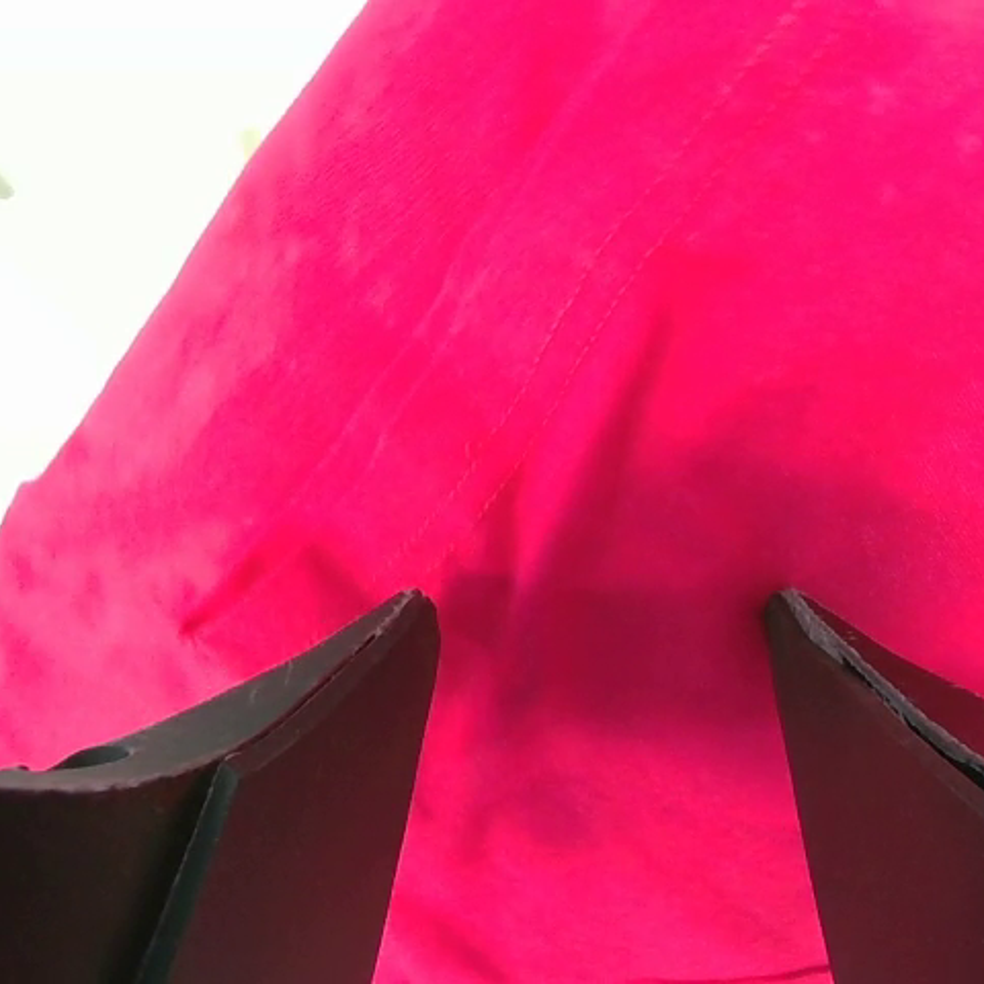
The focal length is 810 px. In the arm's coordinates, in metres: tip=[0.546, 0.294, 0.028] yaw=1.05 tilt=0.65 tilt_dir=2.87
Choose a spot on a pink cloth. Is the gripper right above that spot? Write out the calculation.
Pink cloth: pixel (599, 322)
Going straight down, the gripper lands at: (597, 601)
Offset right in the image ≈ 0.003 m
Offset up in the image ≈ 0.050 m
Image right, in the arm's axes = (cos(yaw), sin(yaw)) = (cos(1.05), sin(1.05)) = (0.498, 0.867)
Image up, in the arm's axes = (-sin(yaw), cos(yaw)) = (-0.867, 0.498)
Move = offset right * image right + offset up * image up = 0.003 * (0.498, 0.867) + 0.050 * (-0.867, 0.498) = (-0.042, 0.028) m
Goal = tip + move = (0.546, 0.294) + (-0.042, 0.028) = (0.504, 0.322) m
Distance to move = sqrt((-0.042)^2 + 0.028^2) = 0.050 m
Lined up (within 0.02 m)? 0.050 >= 0.02, so no
